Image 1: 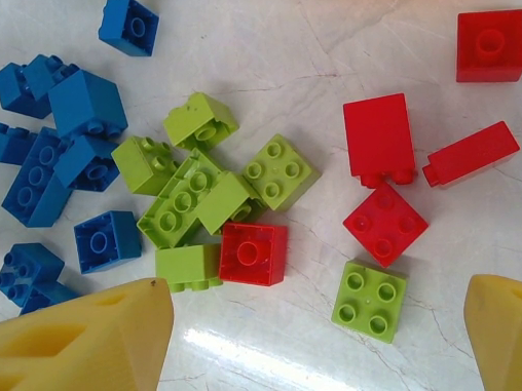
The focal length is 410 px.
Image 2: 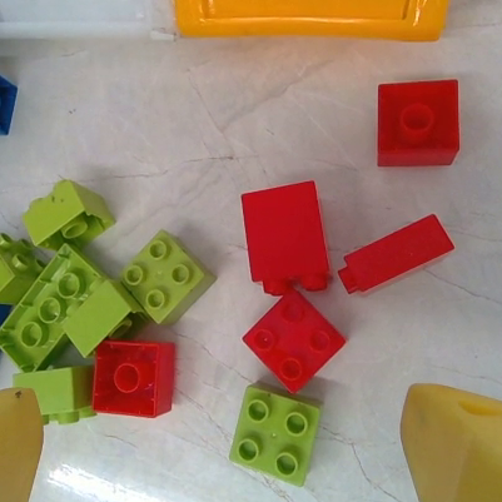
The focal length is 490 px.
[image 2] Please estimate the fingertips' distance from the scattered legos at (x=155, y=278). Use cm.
about 13.8 cm
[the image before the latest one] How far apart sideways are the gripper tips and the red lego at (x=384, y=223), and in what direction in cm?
right: 3.6 cm
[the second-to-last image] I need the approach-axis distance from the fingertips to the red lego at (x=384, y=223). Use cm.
about 10.0 cm
